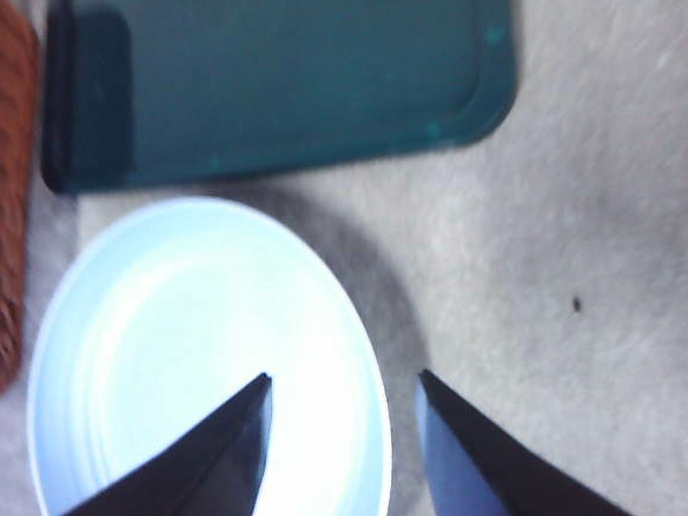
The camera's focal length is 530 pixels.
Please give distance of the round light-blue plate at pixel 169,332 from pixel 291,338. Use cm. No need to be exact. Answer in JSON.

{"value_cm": 7}

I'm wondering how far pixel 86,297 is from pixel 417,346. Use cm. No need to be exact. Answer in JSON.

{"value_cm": 17}

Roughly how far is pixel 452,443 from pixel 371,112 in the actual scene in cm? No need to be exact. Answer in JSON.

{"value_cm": 16}

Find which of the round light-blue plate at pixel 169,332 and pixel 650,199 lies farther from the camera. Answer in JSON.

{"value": "round light-blue plate at pixel 169,332"}

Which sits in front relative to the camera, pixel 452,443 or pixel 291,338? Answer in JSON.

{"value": "pixel 452,443"}

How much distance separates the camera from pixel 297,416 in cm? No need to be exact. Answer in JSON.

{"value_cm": 23}

